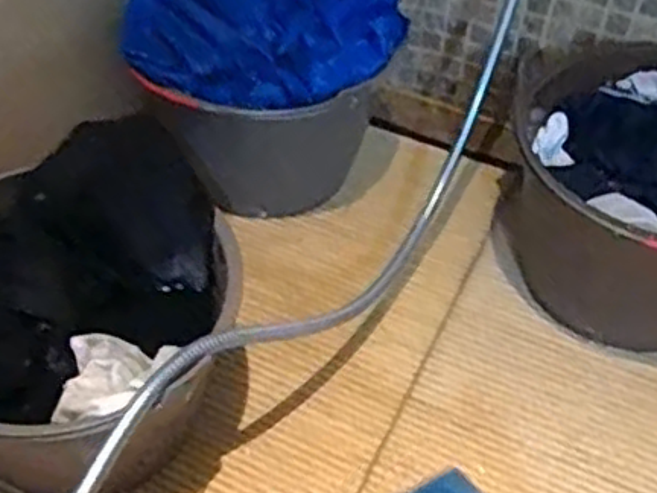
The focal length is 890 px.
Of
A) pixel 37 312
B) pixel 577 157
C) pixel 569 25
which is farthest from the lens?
pixel 569 25

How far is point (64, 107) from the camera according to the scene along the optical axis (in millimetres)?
844

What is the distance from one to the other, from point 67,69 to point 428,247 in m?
0.400

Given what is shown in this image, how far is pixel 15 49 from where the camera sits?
2.528ft

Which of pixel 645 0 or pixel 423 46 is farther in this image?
pixel 423 46

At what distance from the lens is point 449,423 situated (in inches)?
31.16

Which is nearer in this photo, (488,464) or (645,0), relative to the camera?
(488,464)

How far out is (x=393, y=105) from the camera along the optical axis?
3.620 ft

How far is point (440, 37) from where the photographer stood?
103.4cm

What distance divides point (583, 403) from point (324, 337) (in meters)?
0.234

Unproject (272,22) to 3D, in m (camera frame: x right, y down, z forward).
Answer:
(-0.054, -0.214, 0.853)

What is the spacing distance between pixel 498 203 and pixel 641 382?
0.246m

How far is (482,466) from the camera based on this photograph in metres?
0.765

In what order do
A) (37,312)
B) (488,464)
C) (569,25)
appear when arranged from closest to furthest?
(37,312) → (488,464) → (569,25)

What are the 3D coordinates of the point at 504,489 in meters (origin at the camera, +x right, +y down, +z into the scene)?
(0.145, 0.202, 0.756)

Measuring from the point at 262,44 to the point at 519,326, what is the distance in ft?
1.182

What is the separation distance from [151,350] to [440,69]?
576mm

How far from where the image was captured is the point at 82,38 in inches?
33.62

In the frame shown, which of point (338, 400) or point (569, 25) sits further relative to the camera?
point (569, 25)

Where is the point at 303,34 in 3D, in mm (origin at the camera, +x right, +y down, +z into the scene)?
(-25, -203, 857)

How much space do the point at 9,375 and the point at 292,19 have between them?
446 millimetres

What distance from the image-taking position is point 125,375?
2.039ft

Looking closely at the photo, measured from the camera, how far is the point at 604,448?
0.772 meters
